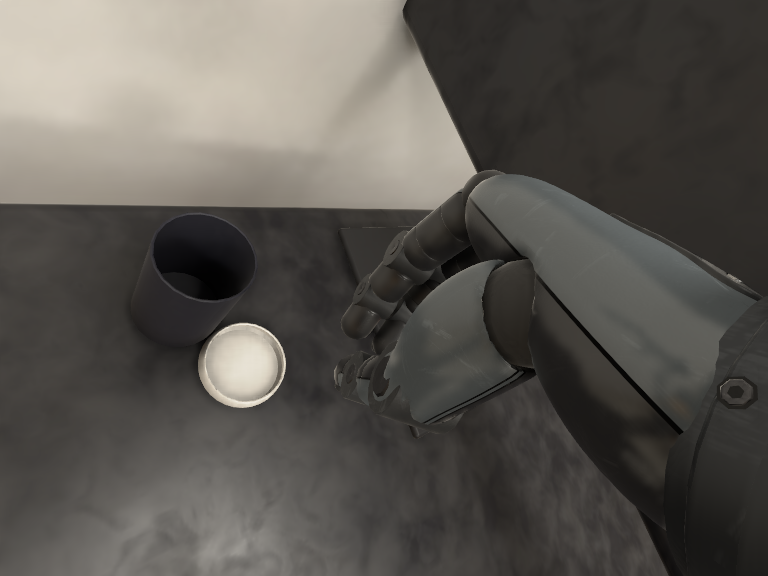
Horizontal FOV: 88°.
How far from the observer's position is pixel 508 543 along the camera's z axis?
1.493 feet

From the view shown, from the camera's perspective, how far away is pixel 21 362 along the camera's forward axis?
0.274 meters

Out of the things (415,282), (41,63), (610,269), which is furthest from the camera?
(41,63)

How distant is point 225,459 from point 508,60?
0.428 m

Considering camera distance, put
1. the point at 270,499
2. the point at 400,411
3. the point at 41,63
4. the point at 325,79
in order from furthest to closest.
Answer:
the point at 325,79 → the point at 41,63 → the point at 270,499 → the point at 400,411

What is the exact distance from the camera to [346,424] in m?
0.397

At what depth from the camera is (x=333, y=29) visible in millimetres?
451

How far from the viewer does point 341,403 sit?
1.323 feet

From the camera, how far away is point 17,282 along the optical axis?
29.0cm

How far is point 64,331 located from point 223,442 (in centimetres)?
14.4

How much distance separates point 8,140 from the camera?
43.5 centimetres

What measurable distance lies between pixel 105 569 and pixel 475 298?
31.7 cm

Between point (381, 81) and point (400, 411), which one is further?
point (381, 81)

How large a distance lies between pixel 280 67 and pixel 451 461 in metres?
0.499

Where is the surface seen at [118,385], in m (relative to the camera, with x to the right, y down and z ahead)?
(-0.199, 0.073, 0.301)

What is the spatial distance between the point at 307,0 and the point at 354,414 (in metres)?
0.425

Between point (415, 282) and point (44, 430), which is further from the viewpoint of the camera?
point (44, 430)

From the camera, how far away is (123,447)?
0.288m

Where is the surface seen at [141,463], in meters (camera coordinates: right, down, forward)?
(-0.176, 0.127, 0.290)

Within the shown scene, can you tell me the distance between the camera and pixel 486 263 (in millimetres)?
94

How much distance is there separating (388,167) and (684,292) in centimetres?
75.8

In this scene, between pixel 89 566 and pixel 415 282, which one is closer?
pixel 415 282

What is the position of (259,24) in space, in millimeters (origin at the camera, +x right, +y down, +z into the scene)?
(-129, -273, 414)
